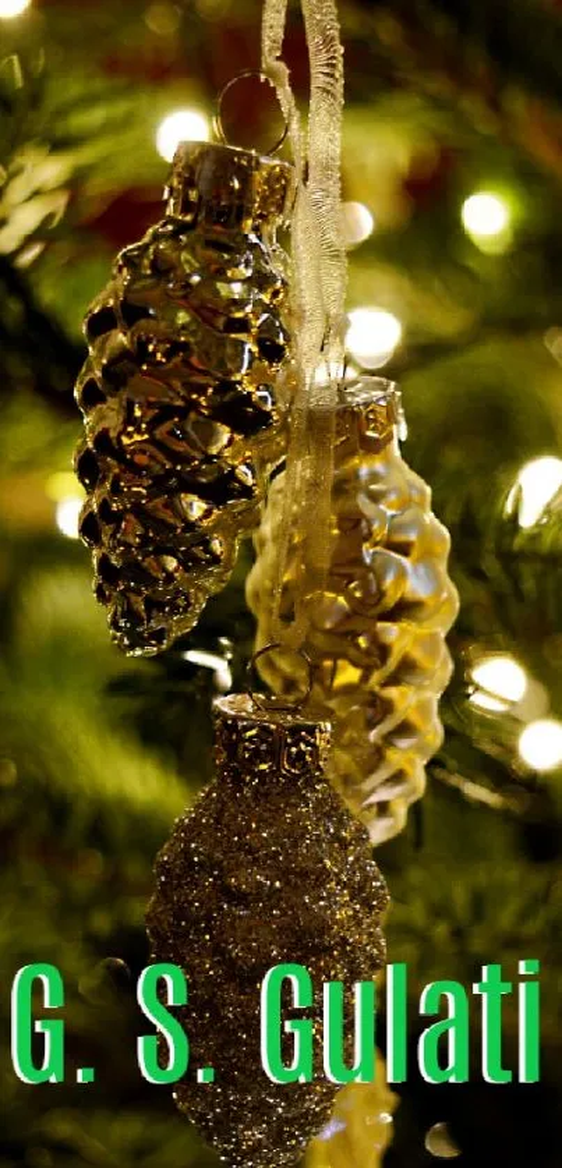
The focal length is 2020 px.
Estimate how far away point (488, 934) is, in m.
0.368
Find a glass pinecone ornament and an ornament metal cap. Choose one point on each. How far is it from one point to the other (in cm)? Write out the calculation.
Glass pinecone ornament: pixel (184, 393), depth ≈ 26.3 cm
Ornament metal cap: pixel (271, 732), depth ≈ 28.1 cm
Gap across the image ≈ 4.7 cm
Depth gap = 28.1 - 26.3 = 1.8 cm
Total distance = sqrt(gap across the image^2 + depth gap^2) = sqrt(4.7^2 + 1.8^2) = 5.0 cm
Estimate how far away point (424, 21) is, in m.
0.339
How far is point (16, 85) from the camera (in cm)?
34.1
